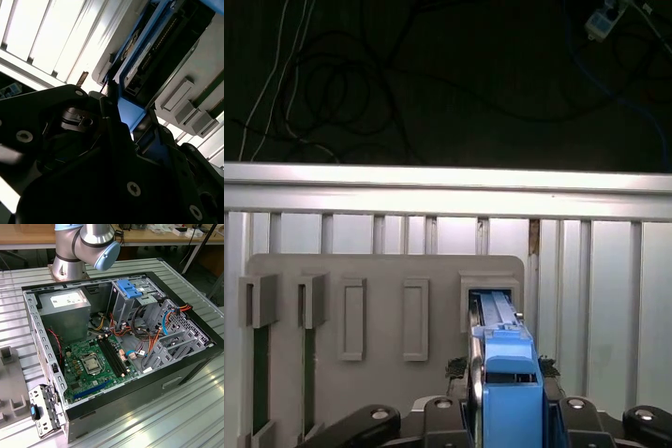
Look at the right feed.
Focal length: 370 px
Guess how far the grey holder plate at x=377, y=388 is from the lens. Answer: 0.277 meters.
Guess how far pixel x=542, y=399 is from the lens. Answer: 0.119 meters.
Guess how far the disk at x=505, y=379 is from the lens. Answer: 0.123 meters.
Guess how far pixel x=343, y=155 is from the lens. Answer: 1.145 meters.
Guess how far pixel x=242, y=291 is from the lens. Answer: 0.261 meters.
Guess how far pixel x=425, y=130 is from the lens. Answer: 1.128 meters.
